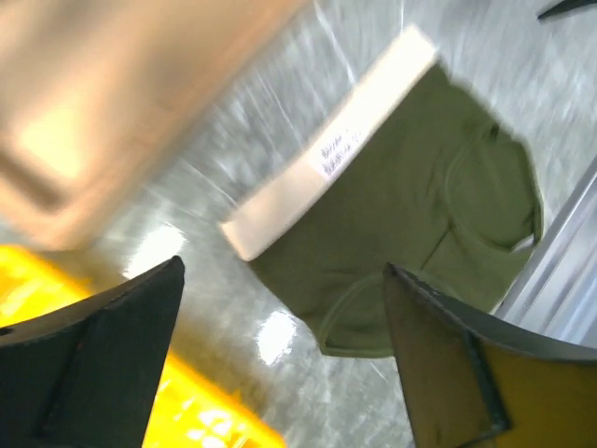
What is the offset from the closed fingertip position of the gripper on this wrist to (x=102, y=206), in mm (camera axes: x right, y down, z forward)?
(-132, -32, 108)

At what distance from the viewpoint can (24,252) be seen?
0.763 feet

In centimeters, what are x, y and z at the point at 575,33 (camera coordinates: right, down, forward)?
(30.2, -21.0, 39.3)

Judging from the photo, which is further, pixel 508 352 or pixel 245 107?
pixel 245 107

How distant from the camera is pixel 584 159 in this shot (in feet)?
1.27

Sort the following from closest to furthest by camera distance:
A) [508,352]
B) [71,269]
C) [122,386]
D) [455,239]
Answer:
[508,352], [122,386], [71,269], [455,239]

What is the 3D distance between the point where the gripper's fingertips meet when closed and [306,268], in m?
0.17

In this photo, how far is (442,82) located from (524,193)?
141 mm

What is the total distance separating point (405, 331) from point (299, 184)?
221 mm

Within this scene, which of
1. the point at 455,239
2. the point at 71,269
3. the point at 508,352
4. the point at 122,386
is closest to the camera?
the point at 508,352

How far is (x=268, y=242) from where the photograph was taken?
31.4 centimetres

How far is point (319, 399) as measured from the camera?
0.32 meters

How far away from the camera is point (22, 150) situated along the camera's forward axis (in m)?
0.28

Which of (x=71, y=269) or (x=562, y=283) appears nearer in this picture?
(x=71, y=269)

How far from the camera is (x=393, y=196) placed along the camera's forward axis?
1.113ft

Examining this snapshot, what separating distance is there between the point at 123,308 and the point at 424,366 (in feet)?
0.28

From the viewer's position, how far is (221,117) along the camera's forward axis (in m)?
0.32

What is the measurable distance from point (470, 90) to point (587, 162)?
0.16 m

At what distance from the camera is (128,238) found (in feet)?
0.98

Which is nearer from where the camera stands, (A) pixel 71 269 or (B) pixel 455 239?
(A) pixel 71 269

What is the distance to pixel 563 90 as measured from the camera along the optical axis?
387 mm

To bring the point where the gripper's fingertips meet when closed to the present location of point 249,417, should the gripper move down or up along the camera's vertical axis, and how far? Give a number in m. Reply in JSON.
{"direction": "down", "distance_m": 0.117}

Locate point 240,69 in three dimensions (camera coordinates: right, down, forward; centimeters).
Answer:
(-4.7, -12.8, 29.8)

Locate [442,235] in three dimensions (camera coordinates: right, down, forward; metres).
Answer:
(0.139, 0.009, 0.347)

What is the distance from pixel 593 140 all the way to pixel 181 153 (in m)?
0.43

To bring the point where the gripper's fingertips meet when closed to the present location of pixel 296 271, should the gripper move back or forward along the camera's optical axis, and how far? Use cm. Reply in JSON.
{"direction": "forward", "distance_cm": 16.8}

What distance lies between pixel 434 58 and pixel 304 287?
25.8 cm
